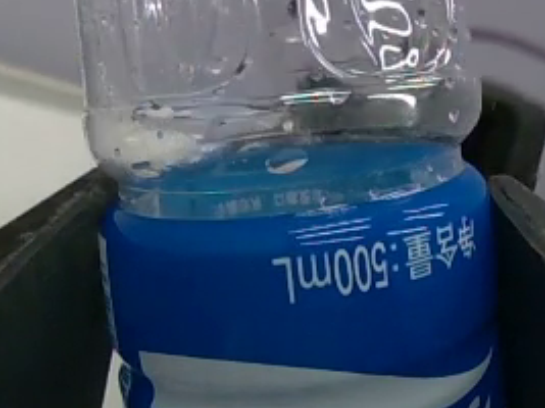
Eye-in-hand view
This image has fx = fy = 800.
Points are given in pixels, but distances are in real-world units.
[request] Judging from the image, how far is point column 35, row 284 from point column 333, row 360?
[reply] 1.5 inches.
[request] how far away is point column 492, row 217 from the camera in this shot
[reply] 4.7 inches.
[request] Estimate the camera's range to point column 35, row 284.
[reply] 4.0 inches.
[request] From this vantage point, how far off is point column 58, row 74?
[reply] 29.8 inches.
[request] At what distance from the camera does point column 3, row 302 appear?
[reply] 3.7 inches.
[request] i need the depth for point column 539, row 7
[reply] 29.9 inches.
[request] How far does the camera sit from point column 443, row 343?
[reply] 4.2 inches.
